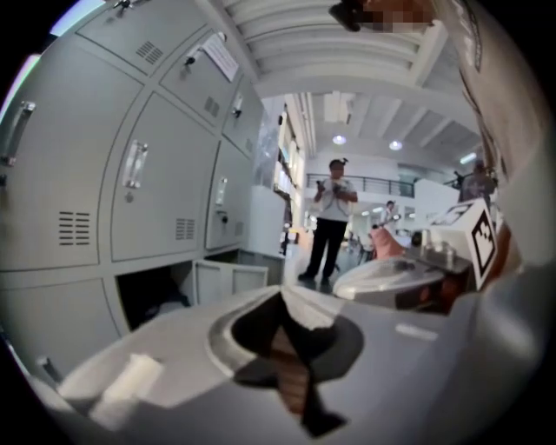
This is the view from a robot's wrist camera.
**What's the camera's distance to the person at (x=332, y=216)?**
Approximately 1.65 meters.

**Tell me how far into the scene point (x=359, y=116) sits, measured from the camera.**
Approximately 3.65 meters.

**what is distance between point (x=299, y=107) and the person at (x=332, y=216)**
Approximately 4.09 meters.

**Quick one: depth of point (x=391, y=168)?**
Approximately 5.04 meters.

